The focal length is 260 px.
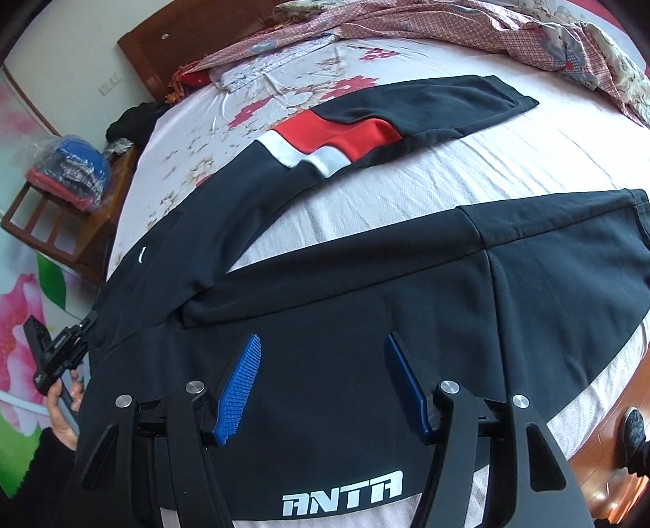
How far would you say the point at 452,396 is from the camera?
6.7cm

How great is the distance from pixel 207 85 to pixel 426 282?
1225mm

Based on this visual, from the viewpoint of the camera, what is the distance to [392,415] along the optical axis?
148 millimetres

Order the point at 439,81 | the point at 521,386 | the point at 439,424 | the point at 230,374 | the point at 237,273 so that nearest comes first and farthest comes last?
1. the point at 439,424
2. the point at 230,374
3. the point at 521,386
4. the point at 237,273
5. the point at 439,81

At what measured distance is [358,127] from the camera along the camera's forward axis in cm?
26.8

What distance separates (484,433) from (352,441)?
0.115m

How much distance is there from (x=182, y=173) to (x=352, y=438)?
51.6 centimetres

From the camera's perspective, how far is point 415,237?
0.665ft

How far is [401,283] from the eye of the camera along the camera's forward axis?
0.629ft

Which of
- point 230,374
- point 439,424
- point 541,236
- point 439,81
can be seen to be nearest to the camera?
point 439,424

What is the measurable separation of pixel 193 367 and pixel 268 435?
10.2cm

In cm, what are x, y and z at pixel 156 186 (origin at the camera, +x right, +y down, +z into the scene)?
(-36.7, -17.3, 46.0)

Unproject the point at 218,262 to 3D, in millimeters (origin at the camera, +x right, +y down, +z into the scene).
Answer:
(-114, -2, 259)

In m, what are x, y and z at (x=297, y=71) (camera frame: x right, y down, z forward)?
(-0.071, -0.513, 0.542)

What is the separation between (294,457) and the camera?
15.0 centimetres

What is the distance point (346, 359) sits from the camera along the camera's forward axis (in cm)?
18.0

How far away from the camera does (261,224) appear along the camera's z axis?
27.1 centimetres

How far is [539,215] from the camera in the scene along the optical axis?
17.8 centimetres

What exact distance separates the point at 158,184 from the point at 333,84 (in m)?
0.427

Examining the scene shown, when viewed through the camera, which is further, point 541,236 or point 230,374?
point 541,236

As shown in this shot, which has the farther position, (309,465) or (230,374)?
(309,465)

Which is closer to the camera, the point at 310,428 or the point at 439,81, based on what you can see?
the point at 310,428

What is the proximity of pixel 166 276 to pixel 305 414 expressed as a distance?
0.668 ft
